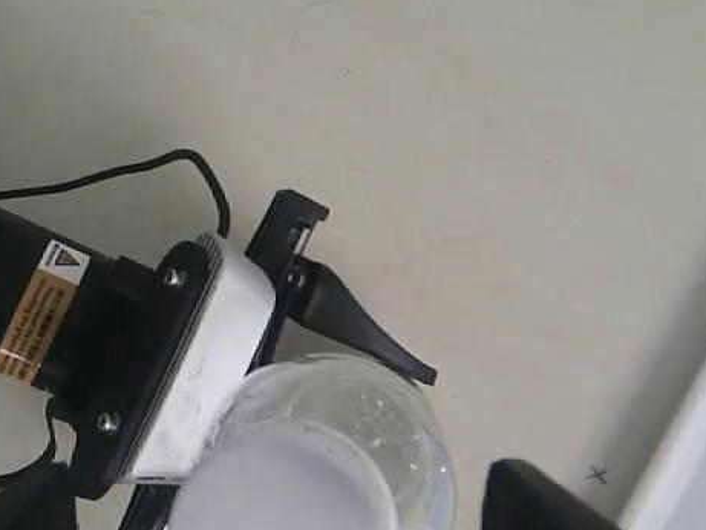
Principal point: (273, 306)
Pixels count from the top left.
Assuming camera axes x right, y down, z forward, what's the position vector of the label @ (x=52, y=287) with respect to the gripper fingertips, in metres?
Answer: (-0.080, -0.041, 0.150)
